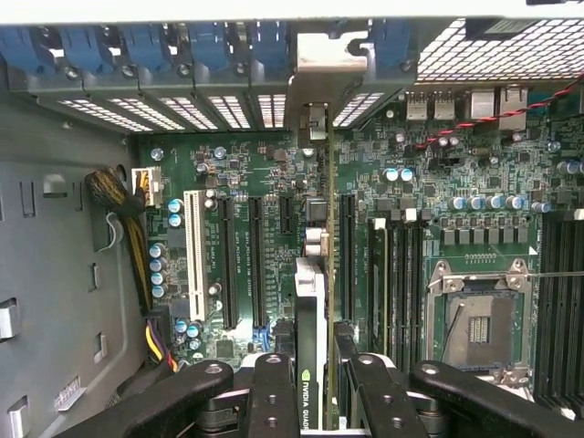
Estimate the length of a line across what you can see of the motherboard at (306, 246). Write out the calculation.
Real span: about 27.5 cm
Edges: (151, 245), (541, 248)
Span in pixels = sqrt((541 - 151)^2 + (248 - 245)^2) = 390 px
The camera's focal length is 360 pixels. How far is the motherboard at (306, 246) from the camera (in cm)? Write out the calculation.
Depth = focal length * real span / span in pixels = 360 * 27.5 / 390 = 25.4 cm
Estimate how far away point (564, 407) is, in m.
0.255
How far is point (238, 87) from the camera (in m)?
0.135
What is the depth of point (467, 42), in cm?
14.6
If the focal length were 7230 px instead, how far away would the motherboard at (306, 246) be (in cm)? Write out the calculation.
Depth = focal length * real span / span in pixels = 7230 * 27.5 / 390 = 509.8 cm
